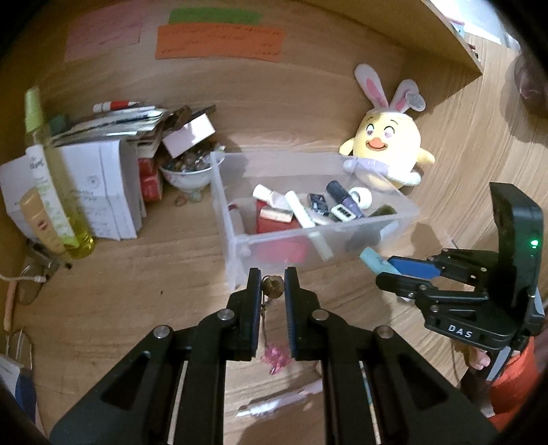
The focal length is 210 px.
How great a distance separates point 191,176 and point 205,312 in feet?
0.595

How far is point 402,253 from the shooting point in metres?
0.285

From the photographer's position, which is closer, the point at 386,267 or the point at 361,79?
the point at 386,267

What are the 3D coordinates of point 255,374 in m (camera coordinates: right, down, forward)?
(-0.016, 0.131, 0.145)

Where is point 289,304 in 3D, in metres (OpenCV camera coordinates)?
(0.007, 0.037, 0.088)

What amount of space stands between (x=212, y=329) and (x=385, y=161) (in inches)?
15.67

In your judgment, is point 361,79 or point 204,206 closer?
point 204,206

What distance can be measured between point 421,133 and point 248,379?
1.768 feet

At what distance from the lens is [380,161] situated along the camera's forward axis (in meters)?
0.354

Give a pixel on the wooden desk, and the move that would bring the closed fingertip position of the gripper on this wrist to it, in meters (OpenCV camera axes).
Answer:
(137, 291), offset (-0.145, 0.040, 0.051)

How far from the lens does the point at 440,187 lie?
34.8 cm

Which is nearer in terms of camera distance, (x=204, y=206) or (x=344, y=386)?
(x=344, y=386)

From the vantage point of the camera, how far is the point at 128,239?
228mm

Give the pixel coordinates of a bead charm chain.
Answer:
[272, 286]

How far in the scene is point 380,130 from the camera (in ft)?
1.145

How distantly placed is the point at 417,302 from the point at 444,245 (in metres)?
0.294

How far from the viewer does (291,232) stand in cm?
17.6

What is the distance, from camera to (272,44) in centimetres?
26.4

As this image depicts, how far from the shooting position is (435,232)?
0.344m
